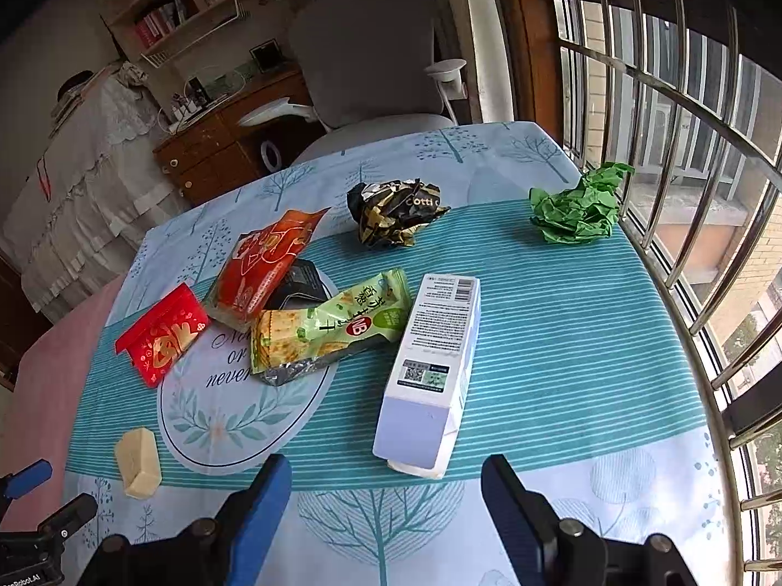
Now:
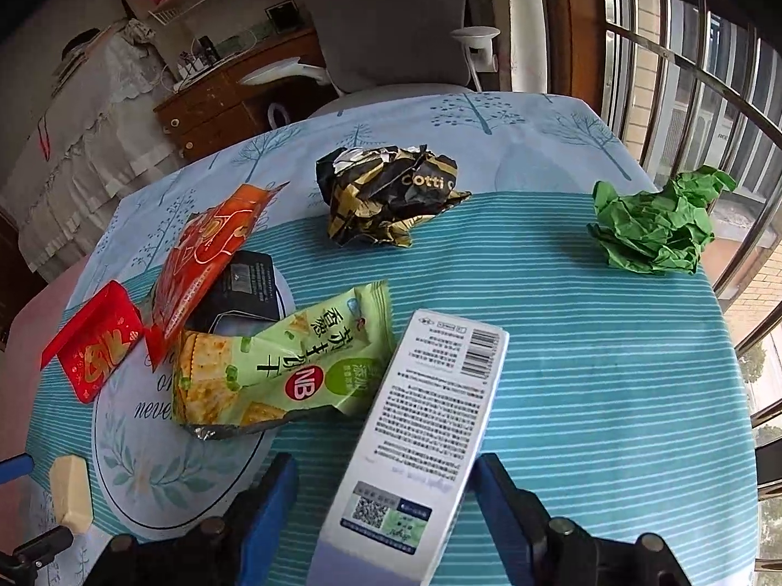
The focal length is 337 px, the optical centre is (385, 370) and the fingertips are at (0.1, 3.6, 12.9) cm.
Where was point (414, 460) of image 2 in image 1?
[435, 344]
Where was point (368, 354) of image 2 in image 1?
[398, 306]
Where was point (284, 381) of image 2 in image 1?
[344, 328]
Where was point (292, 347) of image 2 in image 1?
[341, 315]
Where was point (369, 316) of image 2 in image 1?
[394, 287]
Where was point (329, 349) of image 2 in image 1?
[369, 310]
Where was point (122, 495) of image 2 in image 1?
[196, 448]
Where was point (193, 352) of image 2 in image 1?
[270, 321]
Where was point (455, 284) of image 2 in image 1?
[445, 266]
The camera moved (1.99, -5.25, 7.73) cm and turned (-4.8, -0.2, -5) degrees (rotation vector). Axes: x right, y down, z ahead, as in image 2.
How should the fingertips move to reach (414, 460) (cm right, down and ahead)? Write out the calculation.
Same point in image 1: (435, 344)
Lens distortion: small
Corrected for the turn = (435, 344) rotated by (4.8, 0.2, 5) degrees = (440, 320)
Parallax in y = 320 − 460 = -140 px
Pixels from centre = 320 − 370 = -50 px
Depth = (focal length × move down − pixels from centre × move ahead) ÷ parallax = (337 × (-5.25) − (-50) × 7.73) ÷ (-140) = (-1769.25 − (-386.5)) ÷ (-140) = -1382.75 ÷ (-140) = 9.9 cm
Right of the camera = (x − centre x) × depth ÷ focal length = (414 − 385) × 9.9 ÷ 337 = 0.9 cm
Down from the camera = (y − centre y) × depth ÷ focal length = (460 − 370) × 9.9 ÷ 337 = 2.6 cm
Offset = (right, down, depth) − fingertips = (0.9, 2.6, 9.9) − (0.1, 3.6, 12.9) = (0.8, -1.0, -3.0) cm
Between the fingers? maybe
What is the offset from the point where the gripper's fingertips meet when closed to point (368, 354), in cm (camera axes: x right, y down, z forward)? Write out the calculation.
Same point in image 1: (398, 306)
Lens distortion: small
Corrected for the turn = (398, 306) rotated by (4.8, 0.2, 5) degrees = (406, 278)
Parallax in y = 278 − 354 = -76 px
Pixels from centre = 278 − 370 = -92 px
Depth = (focal length × move down − pixels from centre × move ahead) ÷ parallax = (337 × (-5.25) − (-92) × 7.73) ÷ (-76) = (-1769.25 − (-711.16)) ÷ (-76) = -1058.09 ÷ (-76) = 13.9 cm
Right of the camera = (x − centre x) × depth ÷ focal length = (368 − 385) × 13.9 ÷ 337 = -0.7 cm
Down from the camera = (y − centre y) × depth ÷ focal length = (354 − 370) × 13.9 ÷ 337 = -0.7 cm
Offset = (right, down, depth) − fingertips = (-0.7, -0.7, 13.9) − (0.1, 3.6, 12.9) = (-0.8, -4.3, 1.0) cm
Between the fingers? no
